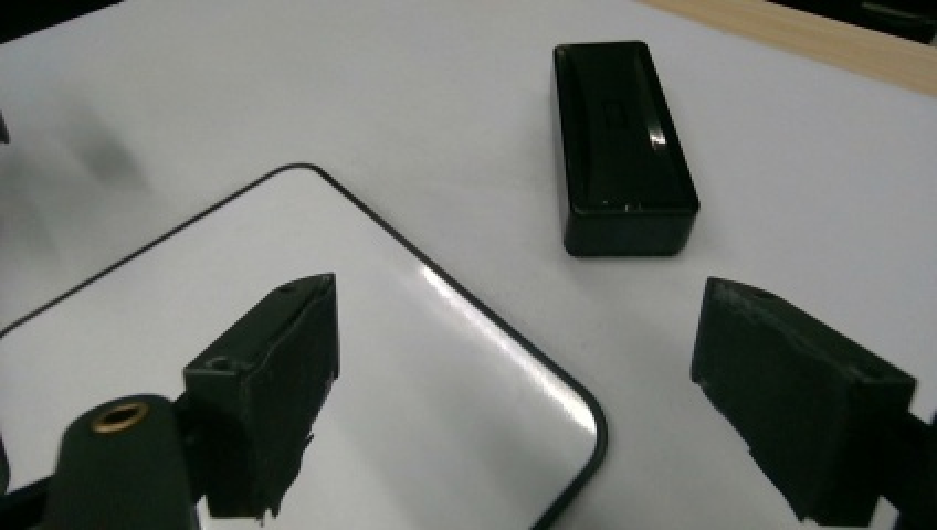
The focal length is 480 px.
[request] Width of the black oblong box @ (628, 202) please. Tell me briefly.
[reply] The black oblong box @ (628, 202): about 4.8 cm.
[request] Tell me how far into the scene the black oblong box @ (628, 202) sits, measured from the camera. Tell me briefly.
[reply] I'd estimate 18.5 cm.
